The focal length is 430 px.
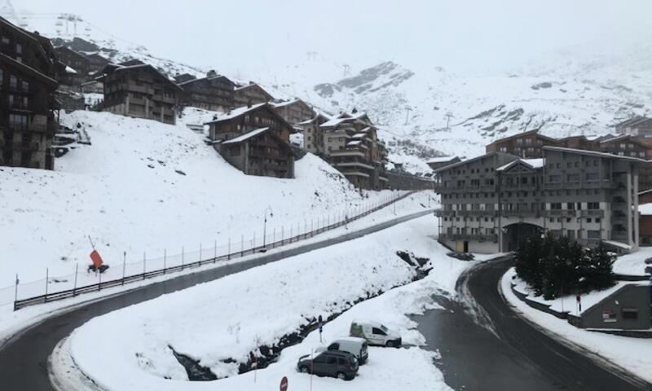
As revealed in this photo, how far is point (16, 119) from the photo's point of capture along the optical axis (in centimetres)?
5409

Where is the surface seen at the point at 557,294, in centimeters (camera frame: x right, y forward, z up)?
(2198, 4112, -939)

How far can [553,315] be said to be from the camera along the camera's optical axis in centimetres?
3844

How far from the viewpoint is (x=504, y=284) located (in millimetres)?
51625

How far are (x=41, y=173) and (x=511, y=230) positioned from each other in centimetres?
7070

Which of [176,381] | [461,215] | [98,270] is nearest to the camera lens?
[176,381]

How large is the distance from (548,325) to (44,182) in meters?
54.7

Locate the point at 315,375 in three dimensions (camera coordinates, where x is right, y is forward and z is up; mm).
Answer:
(-553, 23531, -9790)

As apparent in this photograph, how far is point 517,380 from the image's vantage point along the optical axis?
23.9 m

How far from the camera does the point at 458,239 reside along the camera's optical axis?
75500 millimetres

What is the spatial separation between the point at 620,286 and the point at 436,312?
15.1 metres

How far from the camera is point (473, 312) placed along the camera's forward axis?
131 ft

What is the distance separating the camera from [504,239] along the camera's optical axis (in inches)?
2896

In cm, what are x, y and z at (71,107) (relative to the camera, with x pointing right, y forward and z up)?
(-4523, 7706, 1556)

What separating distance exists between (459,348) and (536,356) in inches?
191

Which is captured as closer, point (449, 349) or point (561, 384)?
point (561, 384)

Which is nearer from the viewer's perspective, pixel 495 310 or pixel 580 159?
pixel 495 310

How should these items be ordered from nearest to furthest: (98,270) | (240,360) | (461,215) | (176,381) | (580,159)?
(176,381) → (240,360) → (98,270) → (580,159) → (461,215)

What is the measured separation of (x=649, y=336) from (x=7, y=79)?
236 feet

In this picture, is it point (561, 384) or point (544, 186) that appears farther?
point (544, 186)

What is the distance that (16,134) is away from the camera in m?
53.6

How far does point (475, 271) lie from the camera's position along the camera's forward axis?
196 feet

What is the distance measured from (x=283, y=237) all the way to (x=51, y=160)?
1269 inches
